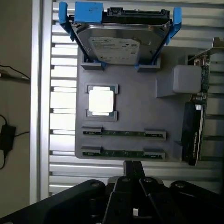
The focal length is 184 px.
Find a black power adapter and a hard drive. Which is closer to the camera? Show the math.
Black power adapter: pixel (7, 137), depth: about 120.3 cm
Hard drive: pixel (122, 44), depth: about 22.1 cm
Comparison: 22.1 < 120.3
Answer: hard drive
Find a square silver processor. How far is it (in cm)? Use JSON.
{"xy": [101, 101], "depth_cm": 31.5}
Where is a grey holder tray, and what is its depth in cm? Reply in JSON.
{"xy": [132, 107], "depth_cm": 32.7}
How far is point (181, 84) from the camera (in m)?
0.188
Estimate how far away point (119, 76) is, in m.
0.325
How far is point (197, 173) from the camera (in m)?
0.340
